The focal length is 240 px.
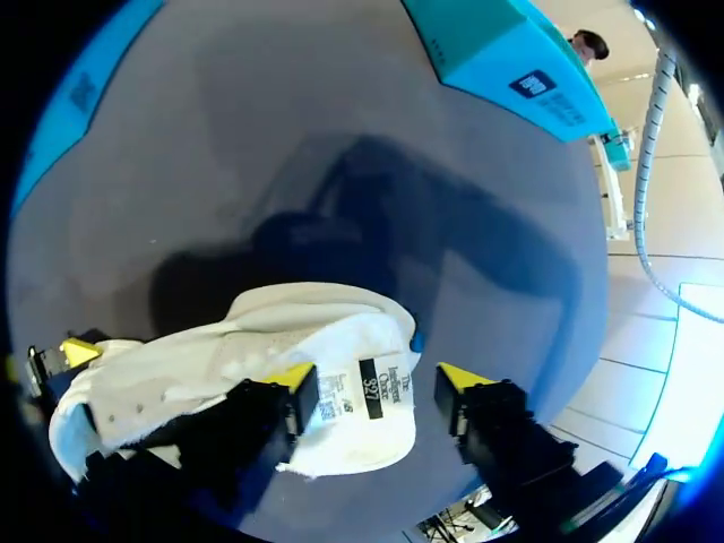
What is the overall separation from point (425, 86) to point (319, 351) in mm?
268

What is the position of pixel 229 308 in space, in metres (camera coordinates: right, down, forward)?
(-0.104, 0.021, 0.142)

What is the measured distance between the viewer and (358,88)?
0.165 metres

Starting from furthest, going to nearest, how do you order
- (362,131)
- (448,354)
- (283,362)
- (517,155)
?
(517,155) → (448,354) → (362,131) → (283,362)

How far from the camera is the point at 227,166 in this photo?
5.25 inches

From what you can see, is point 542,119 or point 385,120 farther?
point 542,119

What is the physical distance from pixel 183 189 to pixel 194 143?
0.127 ft

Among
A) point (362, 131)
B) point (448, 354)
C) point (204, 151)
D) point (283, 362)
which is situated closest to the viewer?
point (283, 362)

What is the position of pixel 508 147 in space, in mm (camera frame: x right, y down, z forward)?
(172, -172, 245)

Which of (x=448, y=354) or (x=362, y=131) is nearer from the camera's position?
(x=362, y=131)

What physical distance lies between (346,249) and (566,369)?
521 mm

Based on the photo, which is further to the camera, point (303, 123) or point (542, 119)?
point (542, 119)

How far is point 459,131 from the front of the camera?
0.692 ft

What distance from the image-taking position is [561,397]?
1.256 ft

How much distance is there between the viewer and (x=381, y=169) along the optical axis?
18.0 cm

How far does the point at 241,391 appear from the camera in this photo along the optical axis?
72 millimetres

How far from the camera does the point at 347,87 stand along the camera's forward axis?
16.1 cm

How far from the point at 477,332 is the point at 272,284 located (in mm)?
203

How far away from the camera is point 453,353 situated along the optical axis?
222 millimetres

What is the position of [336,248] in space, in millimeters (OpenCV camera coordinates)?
(-30, -22, 171)

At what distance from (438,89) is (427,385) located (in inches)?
12.40

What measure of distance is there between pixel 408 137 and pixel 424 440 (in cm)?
31.2

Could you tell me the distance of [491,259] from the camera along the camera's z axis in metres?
0.235
